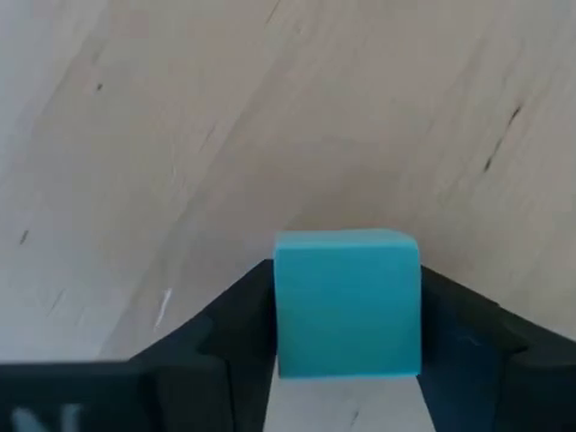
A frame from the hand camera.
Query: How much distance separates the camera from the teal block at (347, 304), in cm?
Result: 8.1 cm
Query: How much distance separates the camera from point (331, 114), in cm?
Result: 10.2 cm
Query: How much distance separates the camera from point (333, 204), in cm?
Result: 10.3 cm
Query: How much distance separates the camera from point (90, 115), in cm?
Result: 10.3 cm
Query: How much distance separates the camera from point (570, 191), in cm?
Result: 10.2 cm
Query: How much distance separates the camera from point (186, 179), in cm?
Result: 10.3 cm
